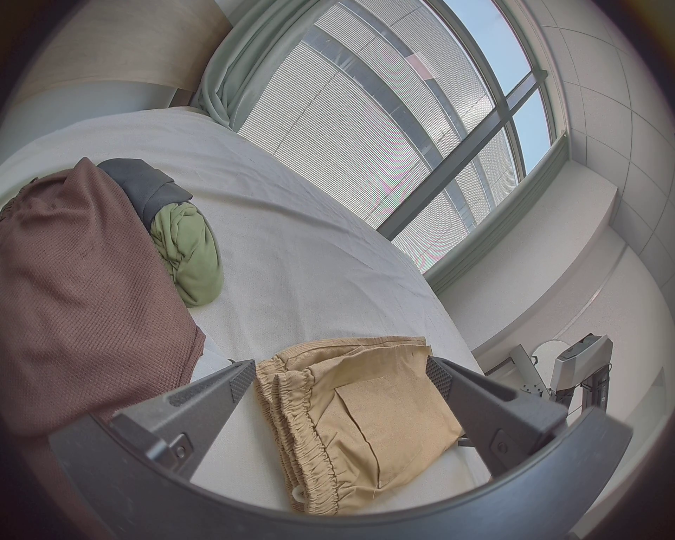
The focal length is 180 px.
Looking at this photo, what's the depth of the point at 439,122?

roughly 99.8 centimeters

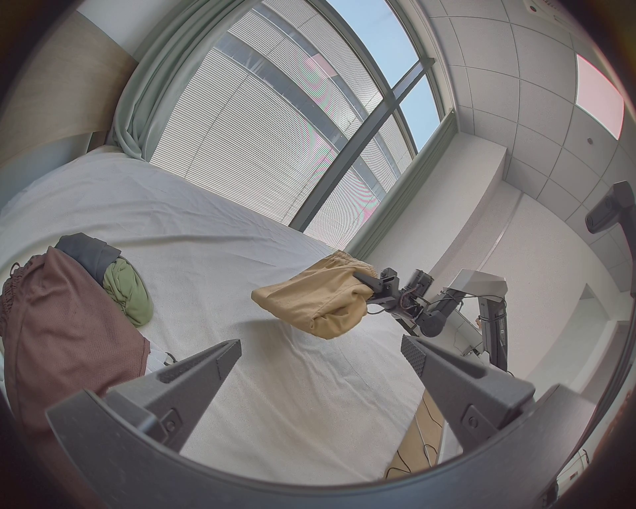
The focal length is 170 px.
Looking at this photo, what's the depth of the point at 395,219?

roughly 215.9 centimeters

